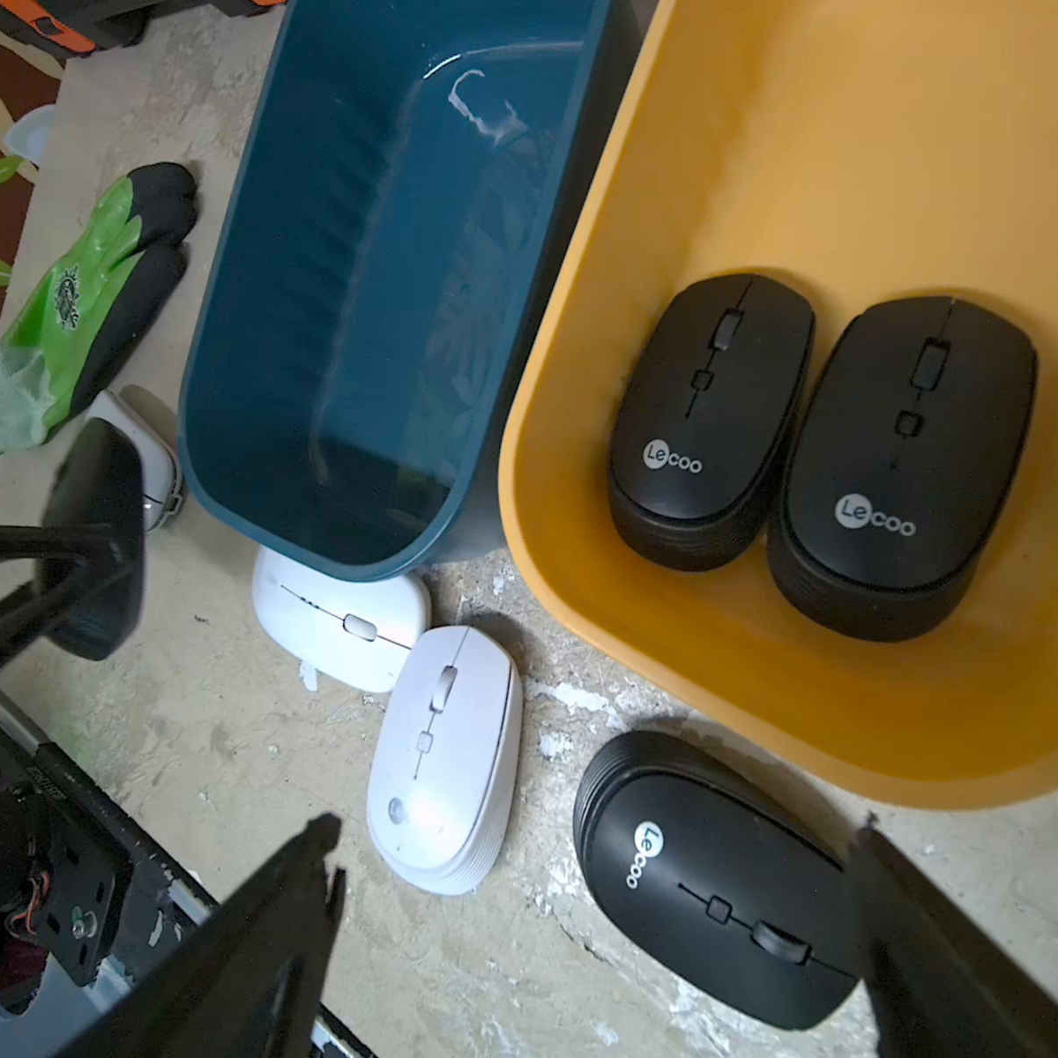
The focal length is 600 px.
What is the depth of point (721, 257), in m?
0.221
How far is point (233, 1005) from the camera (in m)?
0.072
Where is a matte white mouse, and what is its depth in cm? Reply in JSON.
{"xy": [439, 795], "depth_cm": 22.5}
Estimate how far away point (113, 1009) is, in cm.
6.3
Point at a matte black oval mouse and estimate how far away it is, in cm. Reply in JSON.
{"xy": [710, 875], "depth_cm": 18.4}
